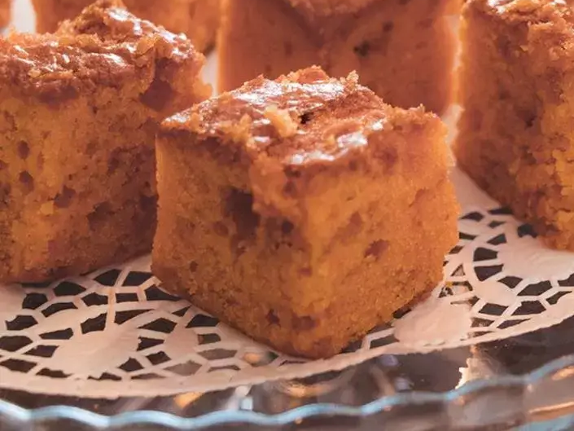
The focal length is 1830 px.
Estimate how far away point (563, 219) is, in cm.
37.4
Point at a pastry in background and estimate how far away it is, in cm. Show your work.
Position in the image: (345, 7)
Edges: (224, 3), (457, 10)
Apparent span = sqrt((457 - 224)^2 + (10 - 3)^2) = 233 px
Actual span ≈ 5.2 cm
Depth = focal length * actual span / apparent span = 1830 * 5.2 / 233 = 40.8 cm
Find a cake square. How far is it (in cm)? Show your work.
Position in the image: (302, 208)
Edges: (160, 207), (457, 211)
Apparent span = sqrt((457 - 160)^2 + (211 - 207)^2) = 297 px
Actual span ≈ 5.7 cm
Depth = focal length * actual span / apparent span = 1830 * 5.7 / 297 = 35.1 cm
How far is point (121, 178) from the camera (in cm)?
37.2
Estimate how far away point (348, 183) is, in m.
0.34
